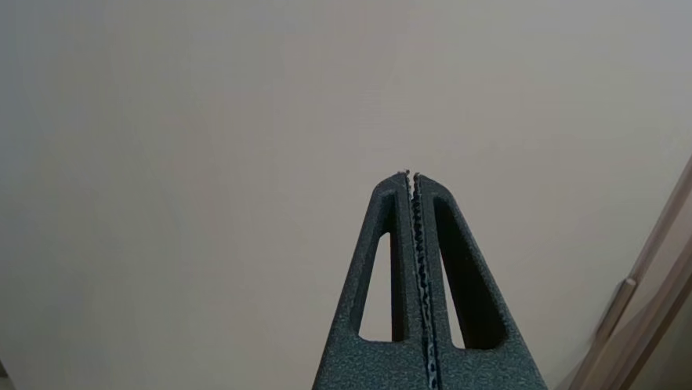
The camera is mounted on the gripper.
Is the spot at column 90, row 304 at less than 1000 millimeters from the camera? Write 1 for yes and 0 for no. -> 1
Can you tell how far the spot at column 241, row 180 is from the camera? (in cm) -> About 60.4 centimeters.
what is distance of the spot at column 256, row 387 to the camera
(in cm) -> About 83.1 centimeters.
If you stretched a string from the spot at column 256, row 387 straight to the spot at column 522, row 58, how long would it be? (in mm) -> About 650 millimeters.
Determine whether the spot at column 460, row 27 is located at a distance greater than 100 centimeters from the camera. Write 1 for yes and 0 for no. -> 0
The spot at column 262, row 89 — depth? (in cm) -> About 54.0 centimeters.
